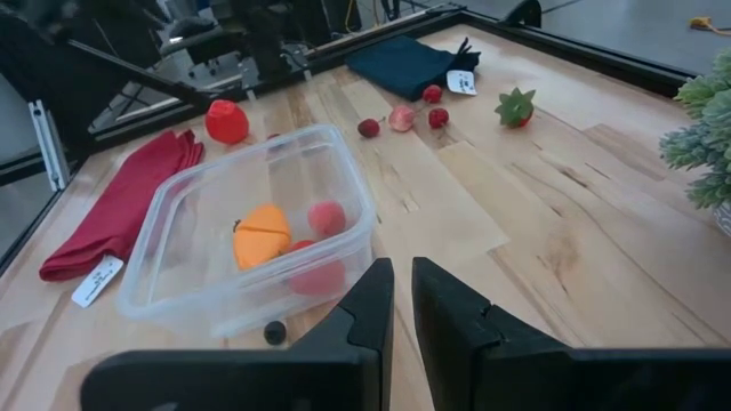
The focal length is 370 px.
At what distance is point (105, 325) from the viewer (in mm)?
313

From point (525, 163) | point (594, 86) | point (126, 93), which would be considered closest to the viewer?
point (525, 163)

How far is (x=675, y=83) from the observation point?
13.93 inches

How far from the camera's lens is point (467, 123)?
41.7 centimetres

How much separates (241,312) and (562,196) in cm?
25.8

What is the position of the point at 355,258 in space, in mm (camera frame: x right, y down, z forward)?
(-7, 33, 241)

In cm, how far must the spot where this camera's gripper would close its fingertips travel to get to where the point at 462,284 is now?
2.6

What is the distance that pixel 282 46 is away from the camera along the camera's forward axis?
0.688 metres

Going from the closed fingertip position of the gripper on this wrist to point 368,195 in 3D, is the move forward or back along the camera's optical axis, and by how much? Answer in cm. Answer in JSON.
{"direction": "forward", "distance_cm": 13.3}

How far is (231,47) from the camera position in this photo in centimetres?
95.3

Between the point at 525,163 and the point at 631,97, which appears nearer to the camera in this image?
the point at 525,163

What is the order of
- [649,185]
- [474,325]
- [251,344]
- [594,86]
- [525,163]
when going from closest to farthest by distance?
[474,325]
[251,344]
[649,185]
[525,163]
[594,86]

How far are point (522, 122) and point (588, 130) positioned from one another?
0.061 meters

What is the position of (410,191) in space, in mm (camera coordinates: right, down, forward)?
(41, -15, 350)

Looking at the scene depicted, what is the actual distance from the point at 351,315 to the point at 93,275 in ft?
1.304

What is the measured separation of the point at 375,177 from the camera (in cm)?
38.1

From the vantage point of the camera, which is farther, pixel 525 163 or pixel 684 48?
pixel 684 48

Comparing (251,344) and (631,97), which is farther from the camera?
(631,97)

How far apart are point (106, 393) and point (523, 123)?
1.339ft

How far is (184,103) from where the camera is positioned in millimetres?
689

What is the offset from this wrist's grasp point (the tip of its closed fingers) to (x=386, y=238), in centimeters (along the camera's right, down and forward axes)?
(0.6, 0.7, 20.0)

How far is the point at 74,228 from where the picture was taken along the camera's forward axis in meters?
0.460

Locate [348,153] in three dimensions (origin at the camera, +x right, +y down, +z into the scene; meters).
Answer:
(-0.014, -0.042, 0.292)

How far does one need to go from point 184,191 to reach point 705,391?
36.0cm

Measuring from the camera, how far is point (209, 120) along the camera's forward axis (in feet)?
1.686

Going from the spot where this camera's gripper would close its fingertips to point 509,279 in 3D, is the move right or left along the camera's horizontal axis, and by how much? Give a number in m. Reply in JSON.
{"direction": "right", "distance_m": 0.086}

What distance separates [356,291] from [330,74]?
637mm
